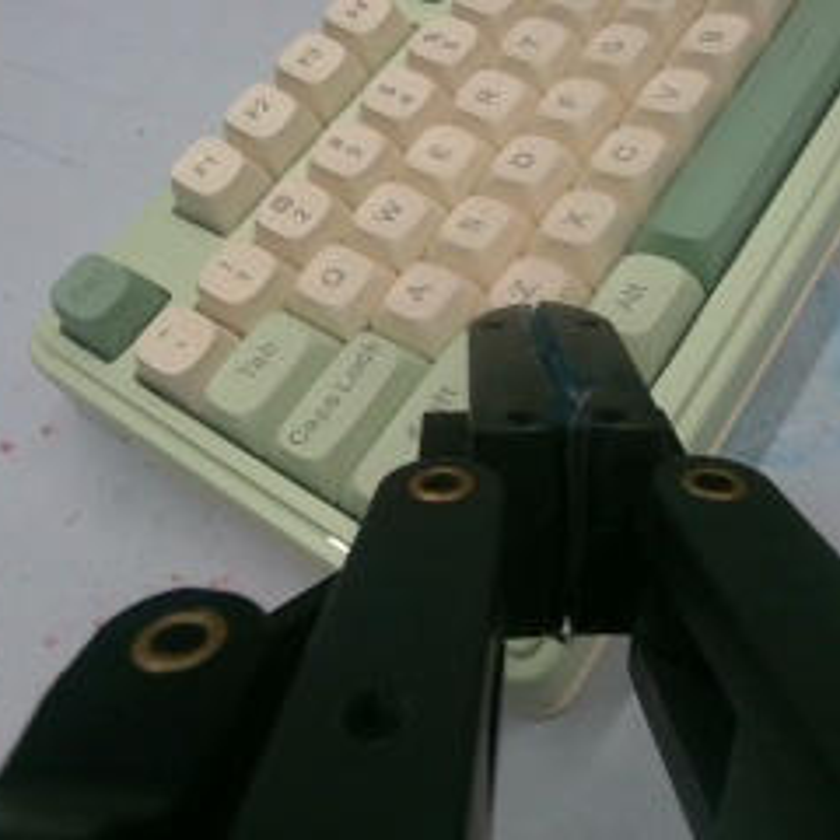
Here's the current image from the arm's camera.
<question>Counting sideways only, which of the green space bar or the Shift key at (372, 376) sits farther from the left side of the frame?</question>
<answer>The green space bar</answer>
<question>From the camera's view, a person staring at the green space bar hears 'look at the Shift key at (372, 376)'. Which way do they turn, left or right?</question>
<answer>Left</answer>
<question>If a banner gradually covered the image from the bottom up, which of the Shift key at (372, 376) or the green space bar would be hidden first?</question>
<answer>The Shift key</answer>
